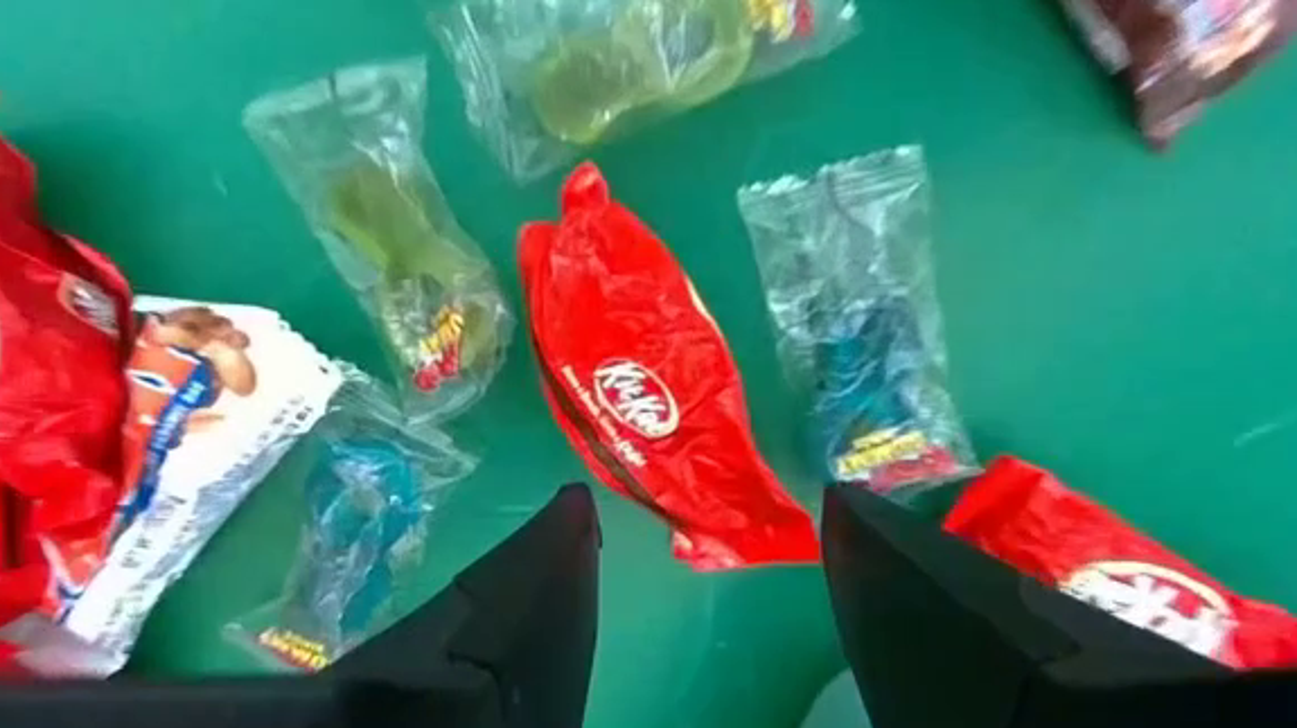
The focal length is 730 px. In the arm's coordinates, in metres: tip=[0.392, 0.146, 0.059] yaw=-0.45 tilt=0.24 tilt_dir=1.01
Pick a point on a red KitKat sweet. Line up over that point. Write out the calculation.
Red KitKat sweet: at (650, 406)
Going straight down, the gripper lands at: (686, 474)
Gap right in the picture ≈ -0.007 m
Gap up in the picture ≈ 0.013 m
Picture right, in the arm's axes = (cos(yaw), sin(yaw)) = (cos(-0.45), sin(-0.45)) = (0.900, -0.435)
Picture up, in the arm's axes = (-sin(yaw), cos(yaw)) = (0.435, 0.900)
Move = gap right × picture right + gap up × picture up = -0.007 × (0.900, -0.435) + 0.013 × (0.435, 0.900) = (-0.001, 0.015) m
New position = tip + move = (0.392, 0.146) + (-0.001, 0.015) = (0.391, 0.161) m
Distance to move = √((-0.001)² + 0.015²) = 0.015 m
Lined up before moving (within 0.02 m)? 0.015 < 0.02, so yes
